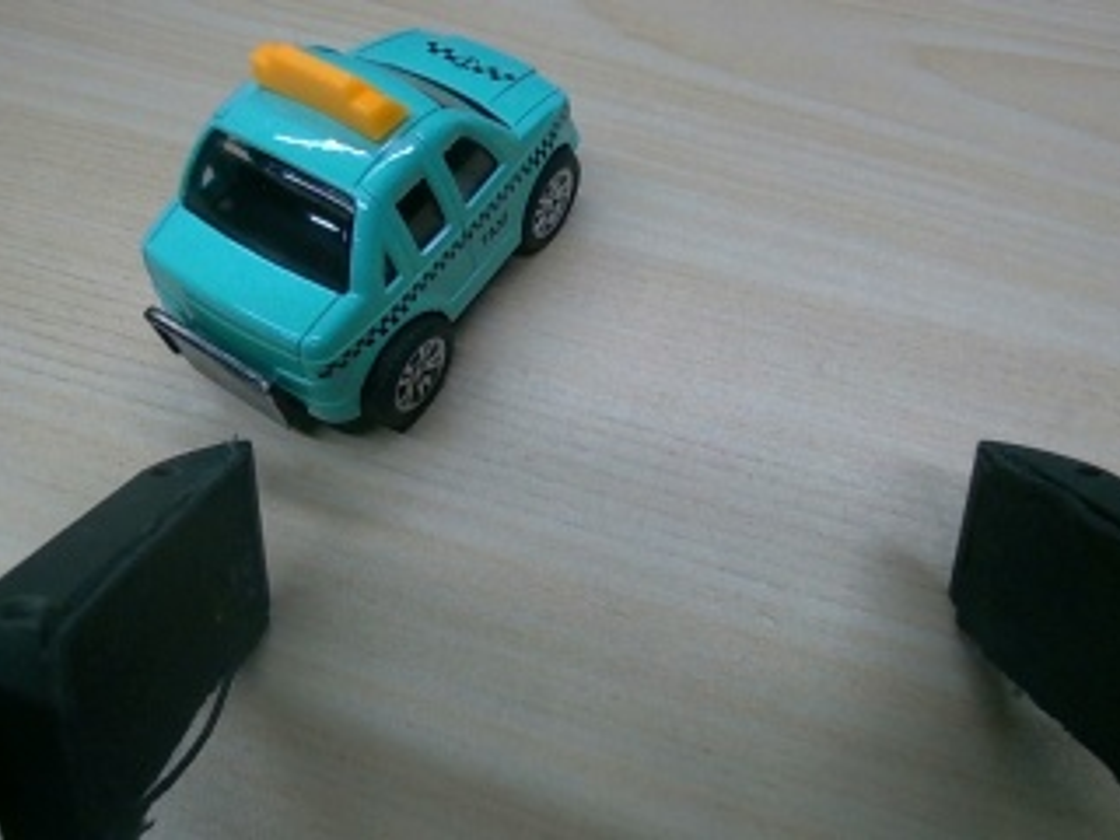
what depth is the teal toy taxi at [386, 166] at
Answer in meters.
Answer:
0.090 meters
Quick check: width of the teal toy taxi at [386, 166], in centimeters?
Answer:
4.1 centimeters
